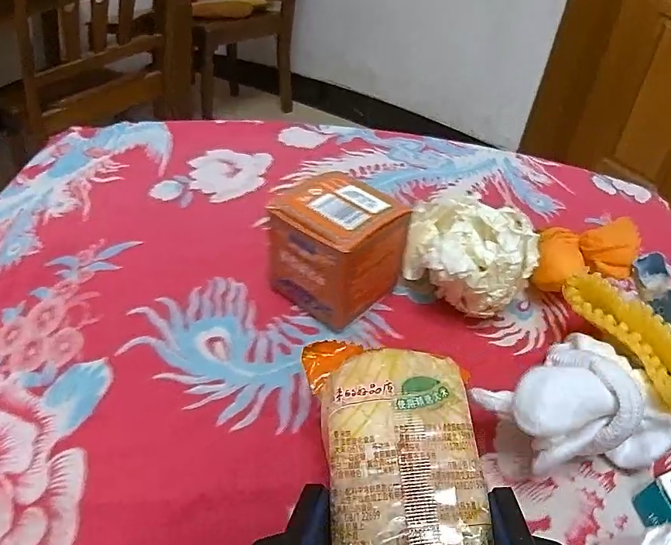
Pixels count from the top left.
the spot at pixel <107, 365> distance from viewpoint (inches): 7.4
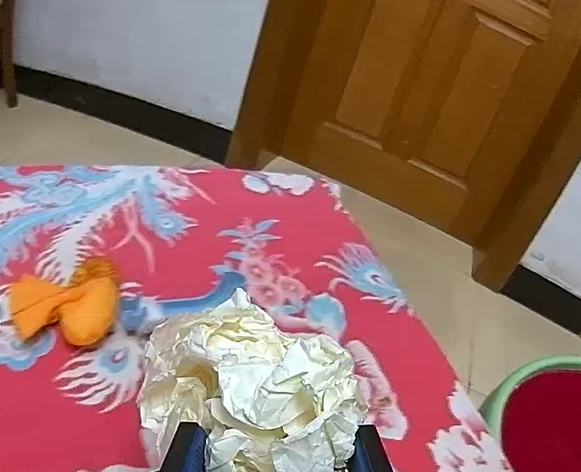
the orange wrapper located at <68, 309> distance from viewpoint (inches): 9.2
